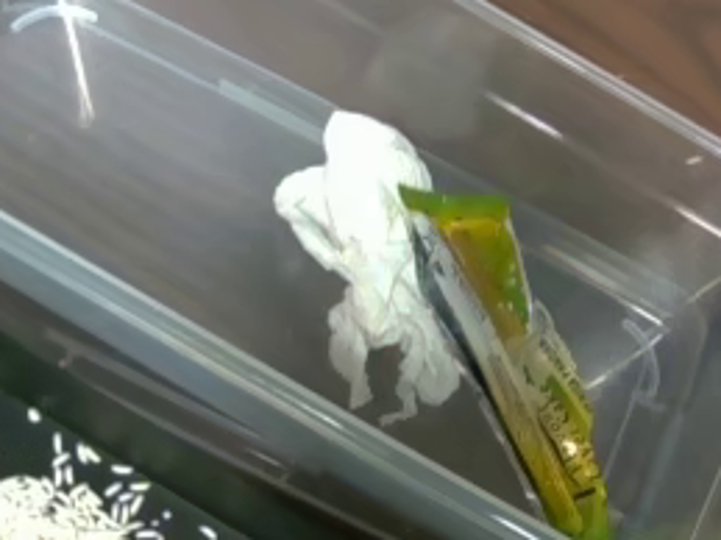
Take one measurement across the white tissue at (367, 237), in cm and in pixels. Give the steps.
True size ≈ 10.3 cm
Opposite edges: (328, 124), (426, 403)
Apparent size = √((426 − 328)² + (403 − 124)²) = 296 px
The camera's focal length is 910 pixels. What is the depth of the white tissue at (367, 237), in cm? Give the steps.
Depth = focal length × true size / apparent size = 910 × 10.3 / 296 = 31.7 cm
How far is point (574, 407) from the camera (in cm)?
31.4
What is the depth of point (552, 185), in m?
0.328
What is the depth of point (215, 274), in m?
0.333
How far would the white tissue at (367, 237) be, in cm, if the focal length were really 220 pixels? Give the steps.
Depth = focal length × true size / apparent size = 220 × 10.3 / 296 = 7.7 cm
